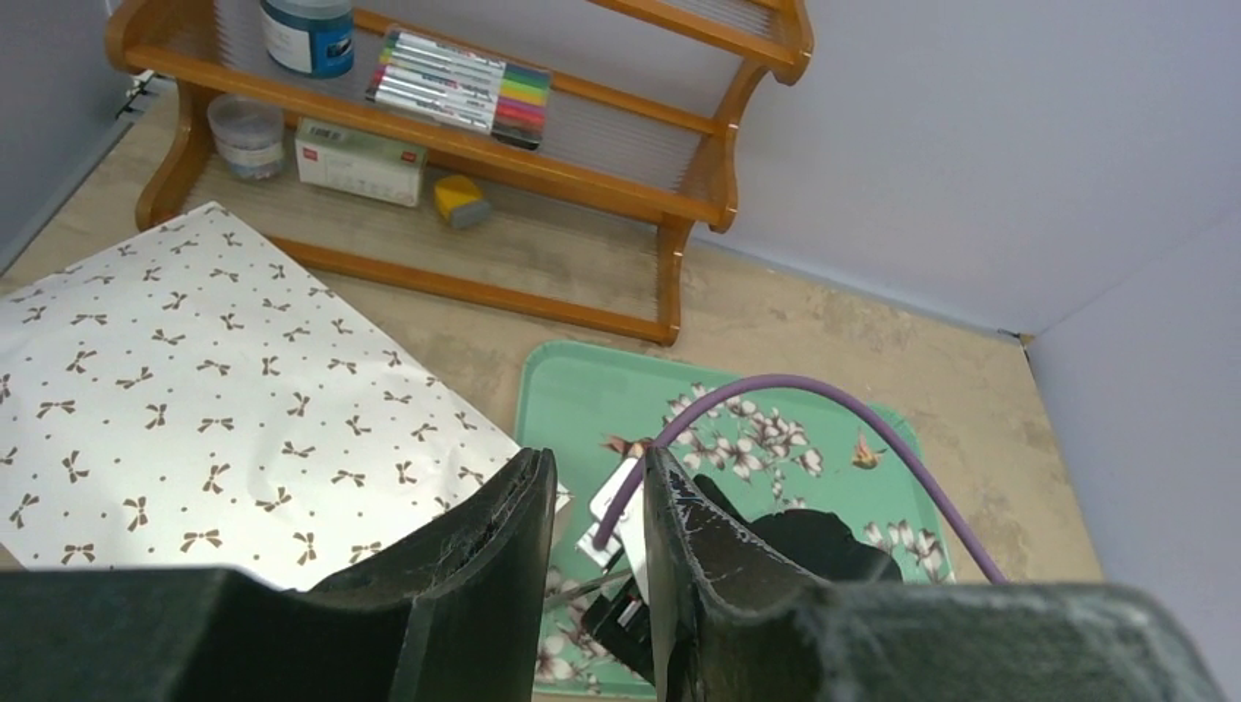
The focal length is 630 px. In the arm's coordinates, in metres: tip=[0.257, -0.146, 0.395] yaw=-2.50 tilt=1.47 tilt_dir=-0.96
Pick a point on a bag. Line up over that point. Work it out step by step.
Bag: at (190, 395)
Spot straight below the gripper: (439, 687)
Gap right in the picture: about -0.176 m
Gap up in the picture: about 0.124 m
Picture right, in the arm's axes = (cos(yaw), sin(yaw)) = (cos(-2.50), sin(-2.50)) = (-0.801, -0.598)
Picture up, in the arm's axes = (-sin(yaw), cos(yaw)) = (0.598, -0.801)
Move = gap right * picture right + gap up * picture up = -0.176 * (-0.801, -0.598) + 0.124 * (0.598, -0.801) = (0.215, 0.006) m
New position = tip + move = (0.257, -0.146) + (0.215, 0.006) = (0.472, -0.140) m
Distance to move = sqrt(0.215^2 + 0.006^2) = 0.215 m
Lined up before the move (within 0.02 m)? 0.215 >= 0.02, so no
